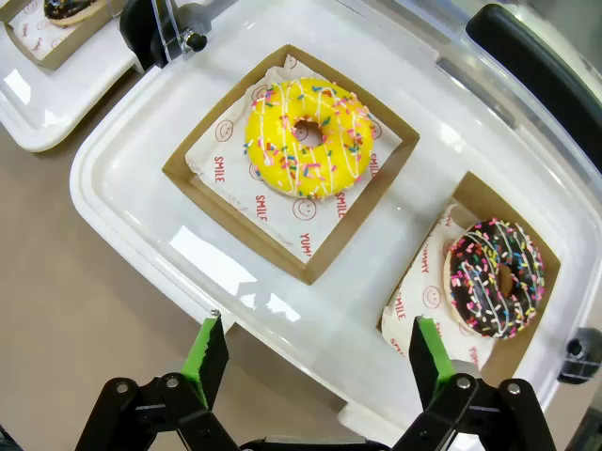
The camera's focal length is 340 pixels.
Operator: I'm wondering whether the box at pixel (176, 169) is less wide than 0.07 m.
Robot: no
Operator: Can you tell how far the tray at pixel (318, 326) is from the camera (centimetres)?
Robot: 24.3 cm
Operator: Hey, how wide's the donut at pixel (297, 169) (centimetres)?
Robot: 9.1 cm
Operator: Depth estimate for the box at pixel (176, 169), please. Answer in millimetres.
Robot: 229 mm
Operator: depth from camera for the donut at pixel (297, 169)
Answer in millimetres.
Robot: 226 mm
